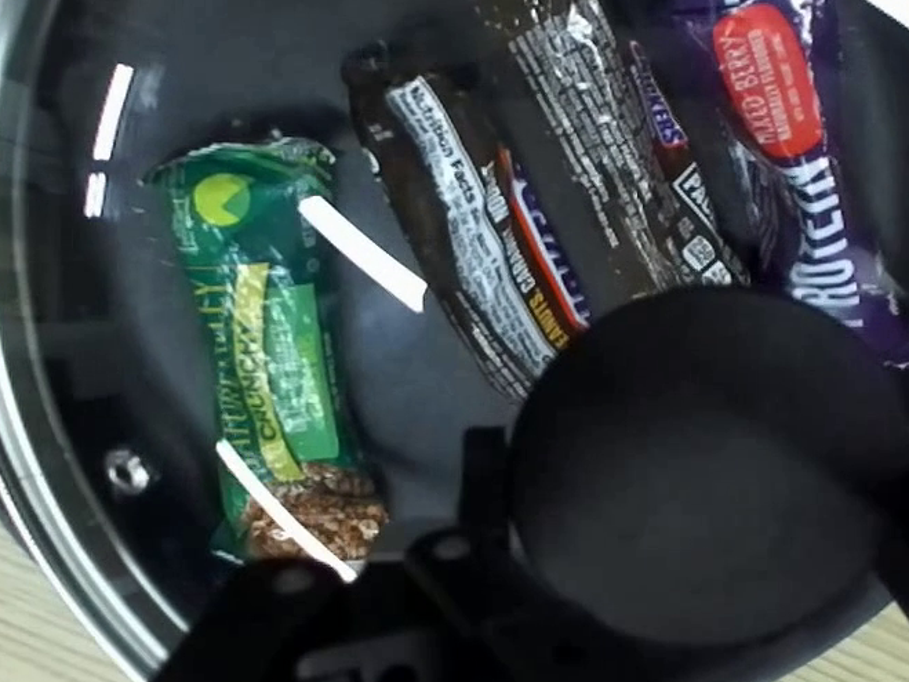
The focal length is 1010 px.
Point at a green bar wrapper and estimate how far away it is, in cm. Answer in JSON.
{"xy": [237, 187], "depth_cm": 25.9}
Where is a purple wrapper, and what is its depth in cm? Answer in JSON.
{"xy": [752, 7], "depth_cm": 23.6}
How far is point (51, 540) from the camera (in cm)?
25.1
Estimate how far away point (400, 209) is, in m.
0.264
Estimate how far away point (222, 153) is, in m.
0.265
